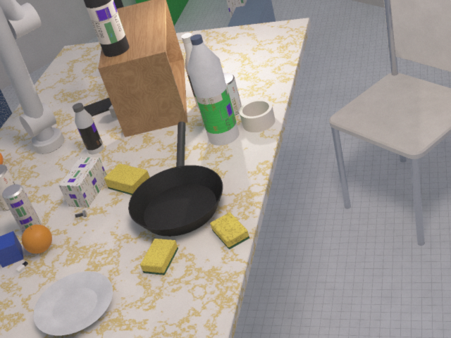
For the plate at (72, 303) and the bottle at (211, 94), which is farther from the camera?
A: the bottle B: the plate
A

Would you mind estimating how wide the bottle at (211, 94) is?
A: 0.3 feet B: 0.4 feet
A

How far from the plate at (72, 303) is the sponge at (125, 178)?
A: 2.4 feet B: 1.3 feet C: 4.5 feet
B

